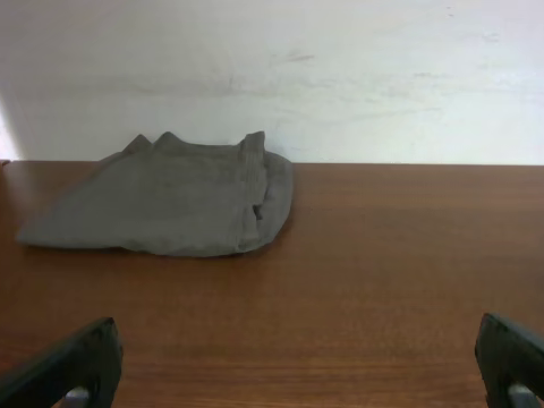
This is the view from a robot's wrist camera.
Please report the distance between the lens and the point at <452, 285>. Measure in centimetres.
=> Roughly 35 cm
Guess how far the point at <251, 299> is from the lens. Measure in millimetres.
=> Roughly 349 mm
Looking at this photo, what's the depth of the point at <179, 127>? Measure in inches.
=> Roughly 25 in
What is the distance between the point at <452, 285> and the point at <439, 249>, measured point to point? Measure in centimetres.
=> Roughly 6 cm
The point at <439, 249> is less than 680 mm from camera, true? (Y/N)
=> Y
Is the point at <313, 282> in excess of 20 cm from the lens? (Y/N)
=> Y
